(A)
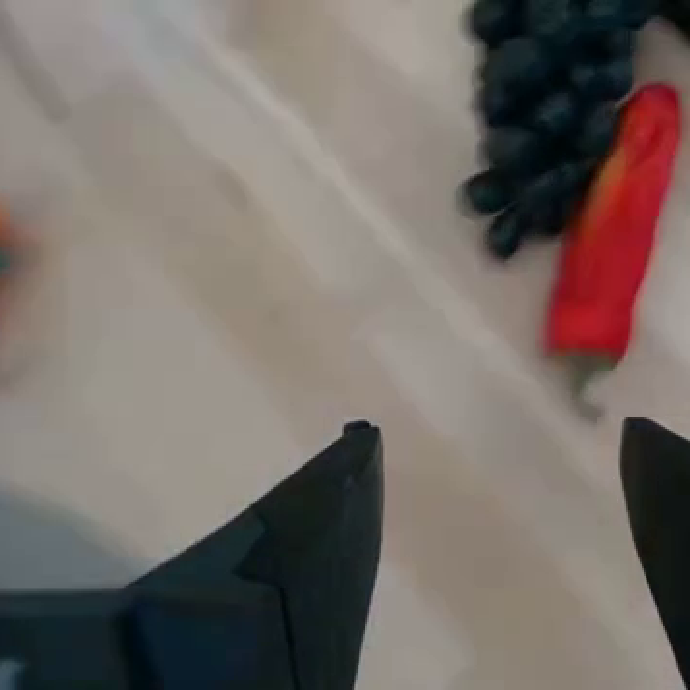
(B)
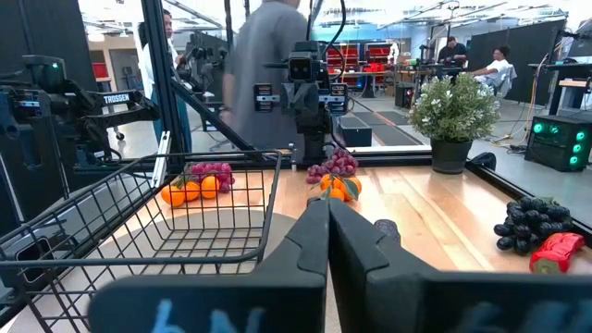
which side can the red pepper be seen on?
right

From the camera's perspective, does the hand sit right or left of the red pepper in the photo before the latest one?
left

